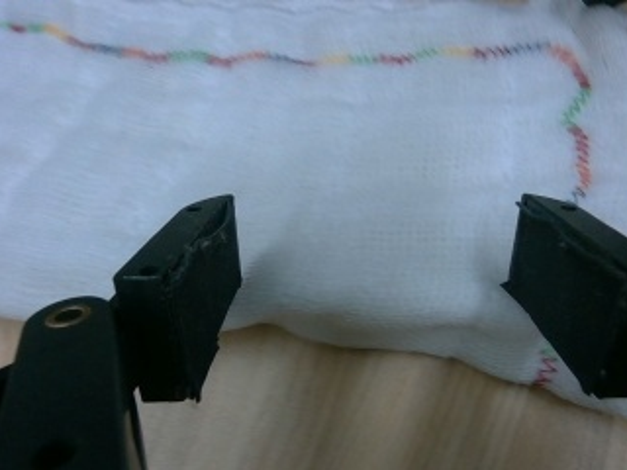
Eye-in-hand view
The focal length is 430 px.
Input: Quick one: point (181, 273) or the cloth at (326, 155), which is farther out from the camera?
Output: the cloth at (326, 155)
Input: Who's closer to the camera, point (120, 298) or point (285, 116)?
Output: point (120, 298)
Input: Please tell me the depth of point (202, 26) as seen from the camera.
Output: 16.5 cm
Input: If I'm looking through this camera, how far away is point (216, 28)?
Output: 16.3 cm
